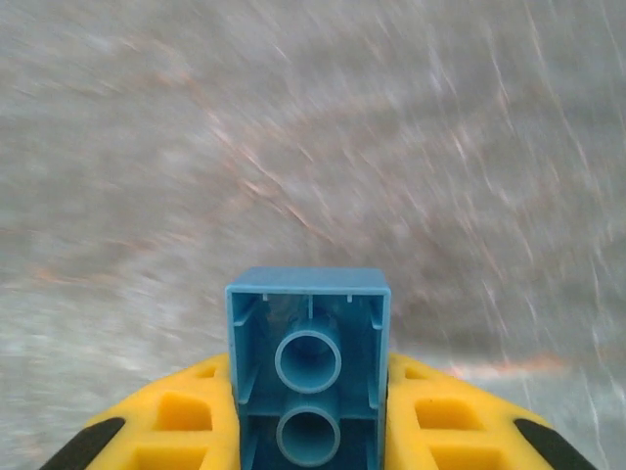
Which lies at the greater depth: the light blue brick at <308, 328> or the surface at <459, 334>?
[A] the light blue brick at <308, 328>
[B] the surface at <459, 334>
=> [B]
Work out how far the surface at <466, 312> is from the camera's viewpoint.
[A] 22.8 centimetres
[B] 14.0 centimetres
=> [B]
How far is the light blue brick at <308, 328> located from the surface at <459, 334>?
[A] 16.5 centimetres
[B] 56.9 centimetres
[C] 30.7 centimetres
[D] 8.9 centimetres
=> [D]
